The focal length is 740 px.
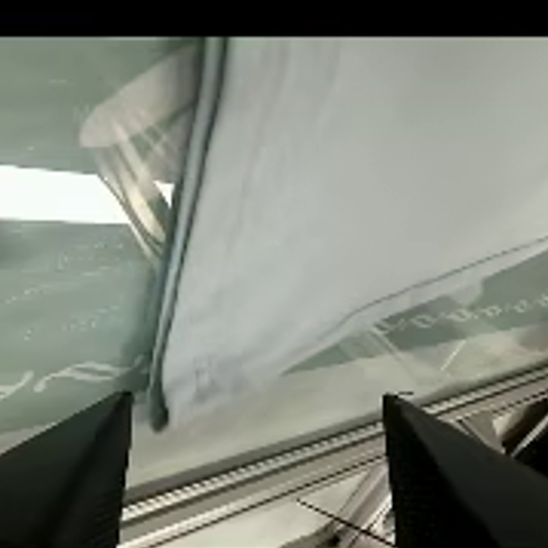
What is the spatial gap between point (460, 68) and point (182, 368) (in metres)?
0.126

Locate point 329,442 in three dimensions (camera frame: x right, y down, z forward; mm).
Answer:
(28, 85, 368)

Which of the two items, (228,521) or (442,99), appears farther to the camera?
(228,521)

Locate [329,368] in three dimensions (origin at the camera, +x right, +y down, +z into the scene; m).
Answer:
(0.023, 0.040, 0.311)

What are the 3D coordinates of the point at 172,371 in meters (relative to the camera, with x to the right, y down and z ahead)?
(-0.032, 0.031, 0.235)

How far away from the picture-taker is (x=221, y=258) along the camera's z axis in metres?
0.212

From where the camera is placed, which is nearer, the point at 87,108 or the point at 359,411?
the point at 87,108

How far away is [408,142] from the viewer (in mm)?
233

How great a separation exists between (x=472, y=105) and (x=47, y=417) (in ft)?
0.540

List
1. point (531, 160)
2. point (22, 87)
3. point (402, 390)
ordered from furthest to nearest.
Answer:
point (402, 390)
point (531, 160)
point (22, 87)

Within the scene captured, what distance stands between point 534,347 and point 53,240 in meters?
0.388

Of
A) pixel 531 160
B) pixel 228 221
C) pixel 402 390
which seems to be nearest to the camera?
pixel 228 221

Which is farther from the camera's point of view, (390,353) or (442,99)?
(390,353)

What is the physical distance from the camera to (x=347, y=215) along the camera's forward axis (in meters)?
0.239

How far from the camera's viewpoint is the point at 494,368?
46.0 cm

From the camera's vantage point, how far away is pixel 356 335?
0.305 metres

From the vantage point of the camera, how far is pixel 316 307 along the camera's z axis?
267 mm

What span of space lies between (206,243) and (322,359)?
0.374 feet

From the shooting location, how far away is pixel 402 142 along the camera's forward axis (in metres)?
0.231

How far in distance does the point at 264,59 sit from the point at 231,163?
2.9 centimetres

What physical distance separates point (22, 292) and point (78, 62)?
0.058 m

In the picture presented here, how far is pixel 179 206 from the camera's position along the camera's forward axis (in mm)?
188

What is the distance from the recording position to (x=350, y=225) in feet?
0.800
